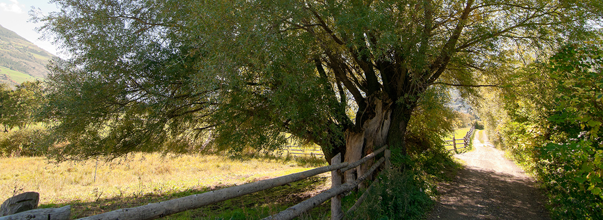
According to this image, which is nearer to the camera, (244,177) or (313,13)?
(313,13)

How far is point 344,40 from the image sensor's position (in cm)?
697

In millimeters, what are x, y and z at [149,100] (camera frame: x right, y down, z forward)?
(-3699, -232, 6809)

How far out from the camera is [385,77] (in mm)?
8594

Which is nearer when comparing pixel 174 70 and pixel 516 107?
pixel 174 70

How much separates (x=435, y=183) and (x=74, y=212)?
10.9 m

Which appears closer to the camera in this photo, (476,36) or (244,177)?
(476,36)

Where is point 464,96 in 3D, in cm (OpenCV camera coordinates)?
(666, -56, 1143)

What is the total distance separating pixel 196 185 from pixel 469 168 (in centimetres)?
1322

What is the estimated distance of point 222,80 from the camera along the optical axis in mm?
5086

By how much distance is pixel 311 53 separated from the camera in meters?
7.25

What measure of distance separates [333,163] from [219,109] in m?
3.27

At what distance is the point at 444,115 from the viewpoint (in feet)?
39.9

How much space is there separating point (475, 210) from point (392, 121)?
10.3 ft

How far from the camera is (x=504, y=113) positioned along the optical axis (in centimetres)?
1353

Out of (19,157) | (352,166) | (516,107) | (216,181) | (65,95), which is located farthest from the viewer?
(19,157)

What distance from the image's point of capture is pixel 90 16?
741 cm

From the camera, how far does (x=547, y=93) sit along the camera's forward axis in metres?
7.19

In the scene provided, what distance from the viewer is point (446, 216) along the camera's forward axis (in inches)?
237

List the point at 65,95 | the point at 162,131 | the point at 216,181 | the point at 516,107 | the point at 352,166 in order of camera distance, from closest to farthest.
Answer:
the point at 352,166
the point at 65,95
the point at 162,131
the point at 516,107
the point at 216,181

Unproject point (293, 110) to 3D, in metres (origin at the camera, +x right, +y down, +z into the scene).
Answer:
(-0.17, 0.01, 5.84)

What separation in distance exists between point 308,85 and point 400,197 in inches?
114

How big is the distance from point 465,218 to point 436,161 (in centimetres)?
701
